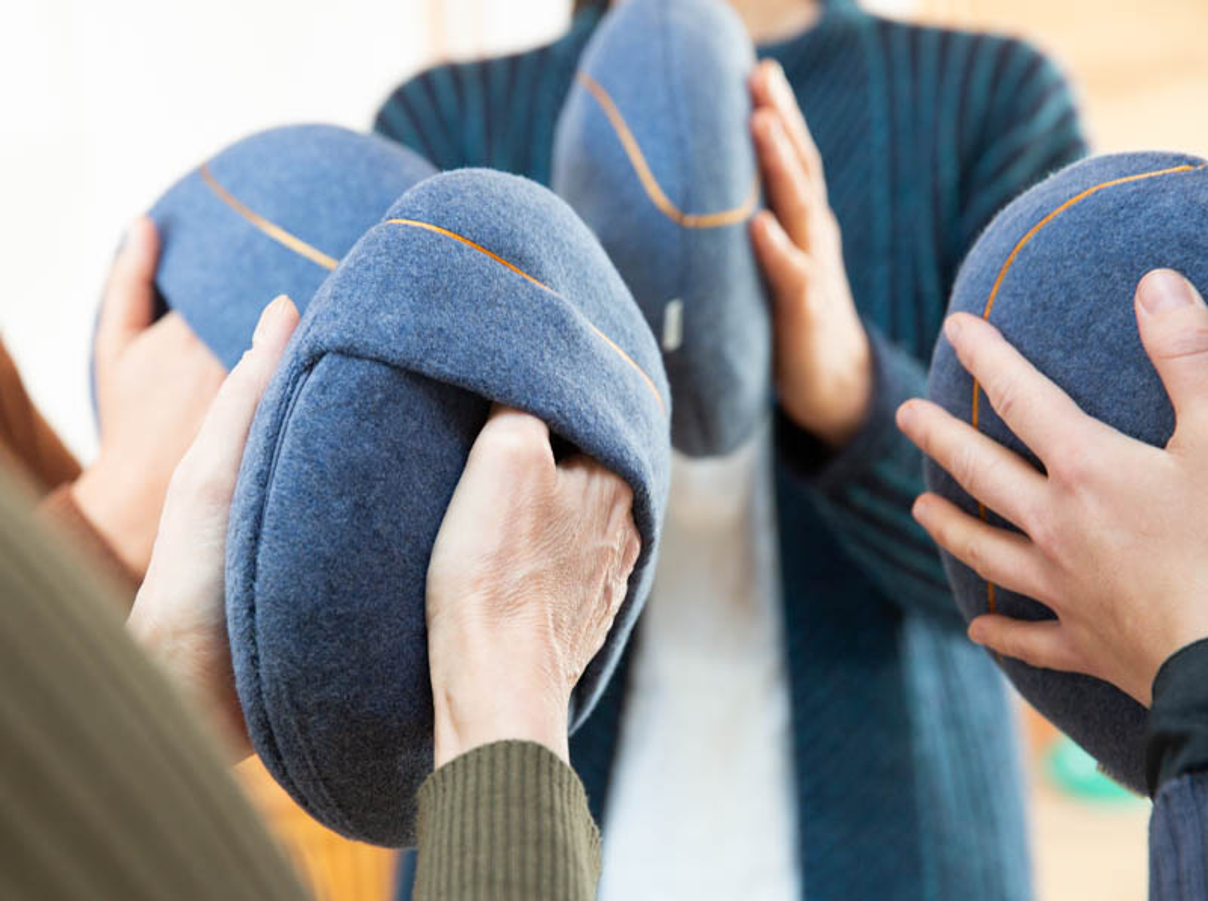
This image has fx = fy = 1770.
how far away is the blue wool pillow at x=403, y=464 from the camera in this shot
Use a full sentence.
=> The z-distance from the camera to the blue wool pillow at x=403, y=464 is 730 mm.
how far away is the spot at pixel x=1029, y=337 from the camera in this shot
Use a full sentence.
=> The distance between the camera and the spot at pixel x=1029, y=337 comes out to 851 mm.
Estimate the distance between the camera and the spot at pixel x=580, y=602. Use a full sentence.
=> By my estimate, the spot at pixel x=580, y=602 is 771 mm from the camera.
Is the separation between the spot at pixel x=243, y=601 and the camera under 1000 mm?
=> Yes.
